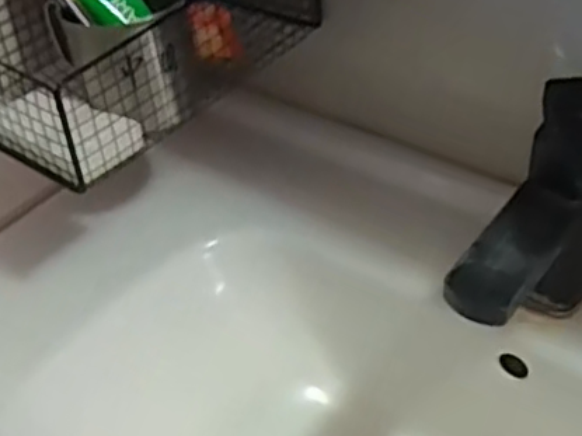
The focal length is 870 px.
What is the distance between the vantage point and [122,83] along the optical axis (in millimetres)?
575

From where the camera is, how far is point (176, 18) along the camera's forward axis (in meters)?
0.60

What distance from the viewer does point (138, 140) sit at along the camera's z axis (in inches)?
23.75

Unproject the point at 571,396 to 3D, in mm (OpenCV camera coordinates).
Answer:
(190, 121, 603)

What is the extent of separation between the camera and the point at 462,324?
2.125 ft

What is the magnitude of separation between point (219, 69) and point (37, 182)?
18.8cm

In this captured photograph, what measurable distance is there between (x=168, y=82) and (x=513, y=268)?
10.63 inches

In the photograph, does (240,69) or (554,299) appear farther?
(240,69)

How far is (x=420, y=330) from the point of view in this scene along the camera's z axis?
26.05 inches

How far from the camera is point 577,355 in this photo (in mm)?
600

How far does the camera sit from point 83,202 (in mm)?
739

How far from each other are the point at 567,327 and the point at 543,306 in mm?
21

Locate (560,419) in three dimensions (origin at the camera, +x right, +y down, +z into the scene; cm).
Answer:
(18.4, 13.8, 60.8)

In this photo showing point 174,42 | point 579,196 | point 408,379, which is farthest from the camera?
point 408,379

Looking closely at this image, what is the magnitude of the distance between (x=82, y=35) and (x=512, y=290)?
1.104 feet

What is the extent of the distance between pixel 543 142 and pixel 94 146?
11.26 inches

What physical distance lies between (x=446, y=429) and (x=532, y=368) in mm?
82

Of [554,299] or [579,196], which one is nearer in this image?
[579,196]

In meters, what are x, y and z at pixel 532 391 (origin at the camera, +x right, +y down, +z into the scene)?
(0.168, 0.121, 0.621)

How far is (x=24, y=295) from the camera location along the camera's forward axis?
69.1 cm

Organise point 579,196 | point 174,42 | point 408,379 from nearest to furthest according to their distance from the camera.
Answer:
point 579,196
point 174,42
point 408,379

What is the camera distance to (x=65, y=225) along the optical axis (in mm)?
725

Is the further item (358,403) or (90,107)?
(358,403)
